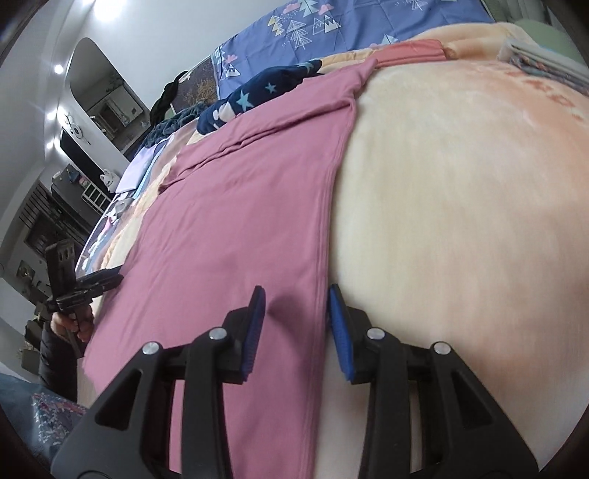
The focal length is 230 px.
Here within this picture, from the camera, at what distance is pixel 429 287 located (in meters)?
0.085

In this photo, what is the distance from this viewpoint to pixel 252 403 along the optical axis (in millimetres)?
90

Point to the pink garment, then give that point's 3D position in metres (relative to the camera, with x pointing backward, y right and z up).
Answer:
(235, 206), at (-0.205, -0.055, 0.026)

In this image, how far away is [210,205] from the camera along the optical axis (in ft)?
0.781

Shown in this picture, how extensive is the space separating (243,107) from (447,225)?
0.547 meters

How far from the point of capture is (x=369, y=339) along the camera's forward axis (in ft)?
0.230

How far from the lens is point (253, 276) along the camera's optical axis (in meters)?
0.143

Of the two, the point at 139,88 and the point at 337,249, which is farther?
the point at 139,88

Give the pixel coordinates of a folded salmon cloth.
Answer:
(412,50)

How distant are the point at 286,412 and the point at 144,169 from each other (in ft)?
3.680

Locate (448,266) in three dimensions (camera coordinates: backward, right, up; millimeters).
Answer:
(-84, 70, -15)

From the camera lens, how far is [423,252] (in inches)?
3.75

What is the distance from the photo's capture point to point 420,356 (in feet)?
0.207

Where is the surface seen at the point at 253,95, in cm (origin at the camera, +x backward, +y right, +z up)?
(-45.8, -9.8, 32.5)

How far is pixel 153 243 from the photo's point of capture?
0.904 ft

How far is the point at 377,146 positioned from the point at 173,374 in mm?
181

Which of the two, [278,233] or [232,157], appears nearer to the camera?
[278,233]

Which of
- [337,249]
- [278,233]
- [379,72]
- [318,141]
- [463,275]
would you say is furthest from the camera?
[379,72]

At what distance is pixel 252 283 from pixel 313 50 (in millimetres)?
1100
